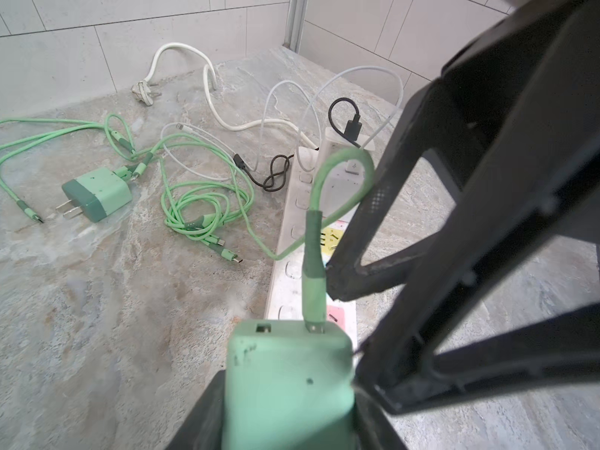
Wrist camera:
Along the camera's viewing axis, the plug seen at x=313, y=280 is 89 mm out.
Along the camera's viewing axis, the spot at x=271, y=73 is 550 mm out.
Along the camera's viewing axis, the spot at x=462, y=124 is 97 mm out.
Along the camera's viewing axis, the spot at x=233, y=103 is 445 mm out.
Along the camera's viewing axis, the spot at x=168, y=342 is 199 mm out.
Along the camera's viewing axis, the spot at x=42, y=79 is 339 mm out.
